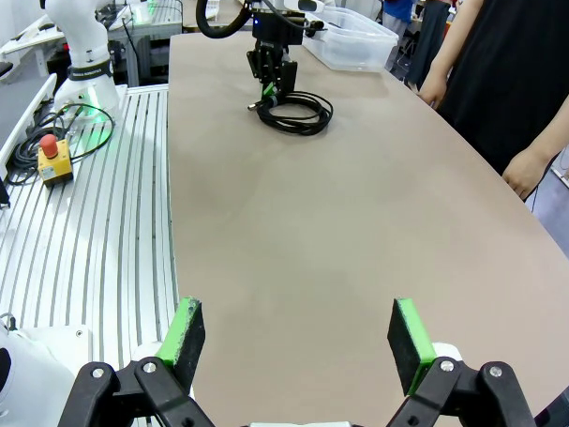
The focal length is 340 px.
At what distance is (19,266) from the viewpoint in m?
0.474

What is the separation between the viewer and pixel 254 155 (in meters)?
0.514

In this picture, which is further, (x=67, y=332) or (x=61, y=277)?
(x=61, y=277)

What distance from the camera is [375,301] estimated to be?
35.3 centimetres

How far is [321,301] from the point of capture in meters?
0.347

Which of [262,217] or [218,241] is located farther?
[262,217]

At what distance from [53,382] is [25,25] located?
4328 mm

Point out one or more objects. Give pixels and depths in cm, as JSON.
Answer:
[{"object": "red stop button", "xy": [48, 143], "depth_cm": 56.6}, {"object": "bin", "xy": [351, 38], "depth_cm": 74.4}]

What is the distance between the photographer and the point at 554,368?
0.967 ft

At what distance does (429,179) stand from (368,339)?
1.046 ft

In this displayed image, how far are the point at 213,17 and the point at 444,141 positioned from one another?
5.188ft

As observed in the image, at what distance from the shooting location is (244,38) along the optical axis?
95.0 cm

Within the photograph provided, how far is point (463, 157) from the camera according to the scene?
59.9 cm

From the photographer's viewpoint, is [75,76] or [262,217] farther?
[75,76]

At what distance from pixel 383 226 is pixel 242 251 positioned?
0.189m

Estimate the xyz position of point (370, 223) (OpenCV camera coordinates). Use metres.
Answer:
(0.113, 0.013, 0.437)

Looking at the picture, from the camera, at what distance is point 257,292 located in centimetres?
34.6

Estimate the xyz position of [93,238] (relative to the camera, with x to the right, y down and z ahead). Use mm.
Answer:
(-343, 45, 542)
